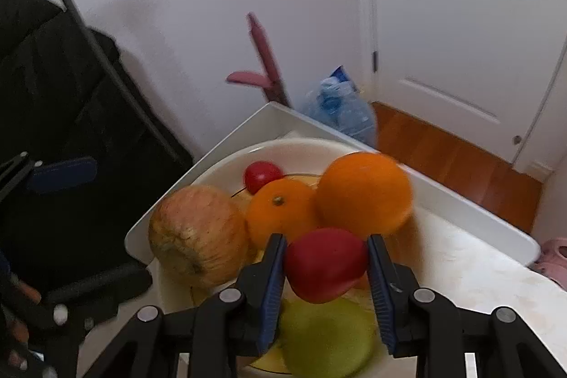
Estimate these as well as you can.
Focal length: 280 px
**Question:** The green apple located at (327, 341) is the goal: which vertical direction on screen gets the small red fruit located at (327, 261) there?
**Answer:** Down.

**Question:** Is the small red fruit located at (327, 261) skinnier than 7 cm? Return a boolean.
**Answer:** True

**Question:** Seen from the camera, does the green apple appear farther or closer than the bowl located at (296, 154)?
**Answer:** Closer.

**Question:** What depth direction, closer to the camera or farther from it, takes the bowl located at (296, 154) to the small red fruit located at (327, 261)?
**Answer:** Closer.

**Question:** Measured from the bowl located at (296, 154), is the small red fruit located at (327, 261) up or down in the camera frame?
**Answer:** Down.

